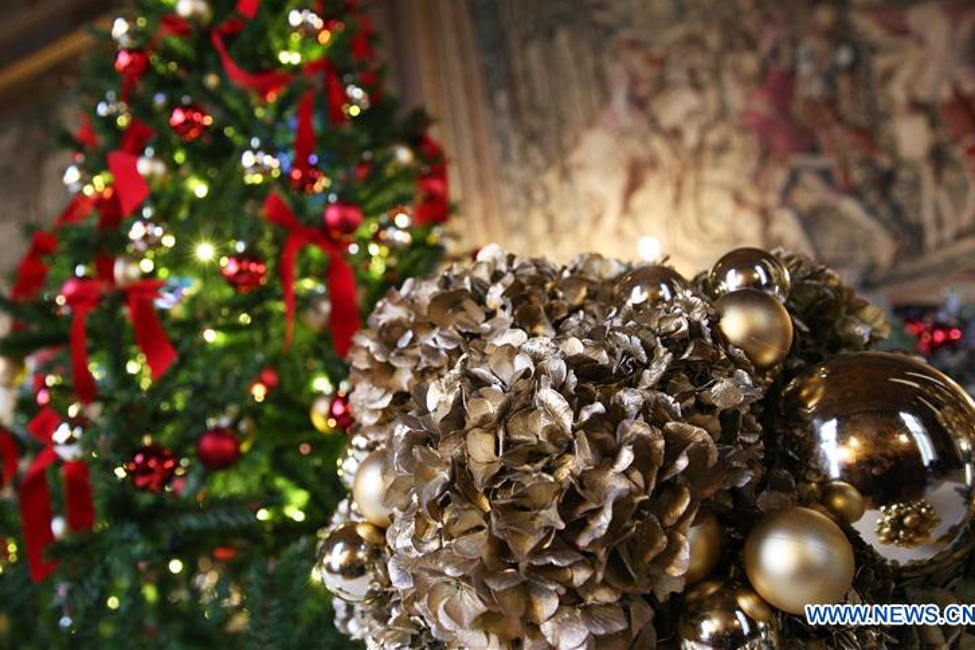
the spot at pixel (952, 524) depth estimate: 1125 millimeters
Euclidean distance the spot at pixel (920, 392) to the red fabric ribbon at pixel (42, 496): 1501 millimeters
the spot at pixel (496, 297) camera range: 1308 millimeters
